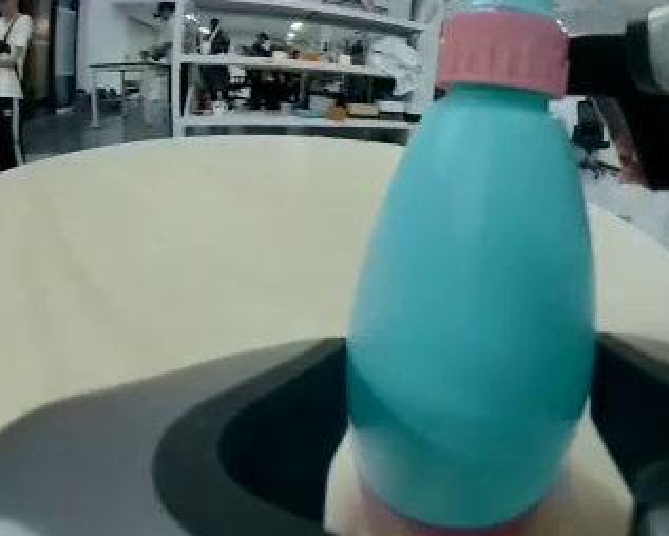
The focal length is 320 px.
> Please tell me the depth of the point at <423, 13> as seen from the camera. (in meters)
2.249 m
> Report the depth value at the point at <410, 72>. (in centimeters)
220.7 cm
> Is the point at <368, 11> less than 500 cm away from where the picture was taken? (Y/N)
Y
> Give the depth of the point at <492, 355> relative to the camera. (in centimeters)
5.6 cm
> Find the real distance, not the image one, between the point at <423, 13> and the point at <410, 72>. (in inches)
29.8 in
